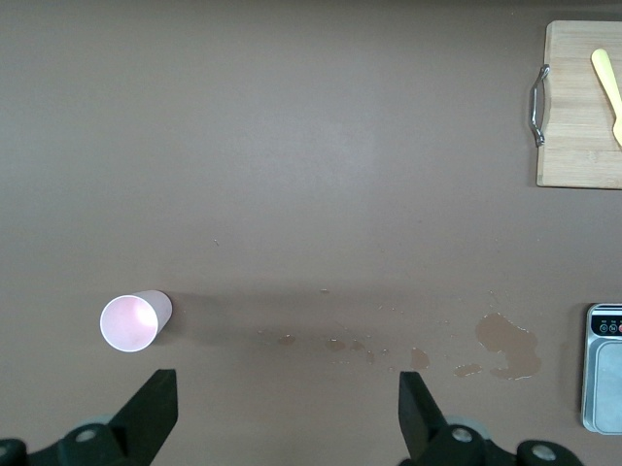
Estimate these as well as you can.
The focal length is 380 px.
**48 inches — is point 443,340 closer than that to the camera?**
yes

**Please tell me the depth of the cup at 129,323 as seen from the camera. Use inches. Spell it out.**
twenty-two inches

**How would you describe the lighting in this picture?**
Soft and fairly dim, with gentle shadows

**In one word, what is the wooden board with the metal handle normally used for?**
Cutting

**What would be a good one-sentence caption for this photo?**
A robot gripper hovers over a grey tabletop with a tipped cup, spilled liquid and a wooden board.

